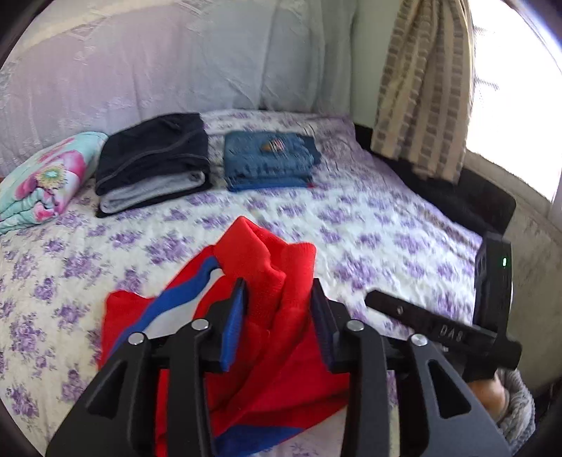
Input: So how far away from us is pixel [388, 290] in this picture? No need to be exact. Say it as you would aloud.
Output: Twenty-seven centimetres.
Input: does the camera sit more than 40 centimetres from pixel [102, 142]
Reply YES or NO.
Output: YES.
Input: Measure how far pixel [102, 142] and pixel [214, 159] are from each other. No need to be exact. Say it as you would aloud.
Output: Forty-three centimetres.
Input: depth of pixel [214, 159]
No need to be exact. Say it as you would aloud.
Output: Sixty-four centimetres.
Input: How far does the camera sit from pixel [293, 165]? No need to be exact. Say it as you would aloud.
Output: Fifty centimetres.
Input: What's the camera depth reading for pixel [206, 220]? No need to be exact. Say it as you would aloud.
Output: Thirty-seven centimetres.
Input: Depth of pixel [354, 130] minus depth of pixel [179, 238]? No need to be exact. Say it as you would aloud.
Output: Fifty-six centimetres.
